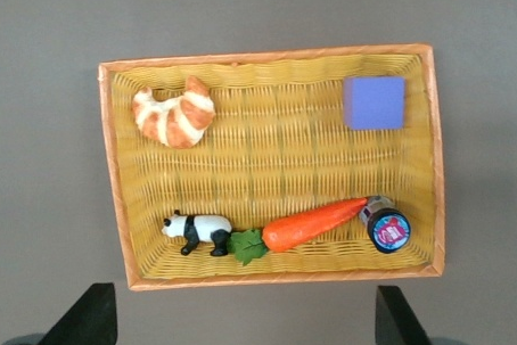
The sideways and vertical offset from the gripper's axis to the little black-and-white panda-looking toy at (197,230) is 9 cm to the left and 8 cm down.
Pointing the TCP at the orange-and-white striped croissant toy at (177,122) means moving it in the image up.
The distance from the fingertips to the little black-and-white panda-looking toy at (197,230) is 42 cm.
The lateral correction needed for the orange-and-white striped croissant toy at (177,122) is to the left.
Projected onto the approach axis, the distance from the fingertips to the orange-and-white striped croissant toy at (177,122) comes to 38 cm.
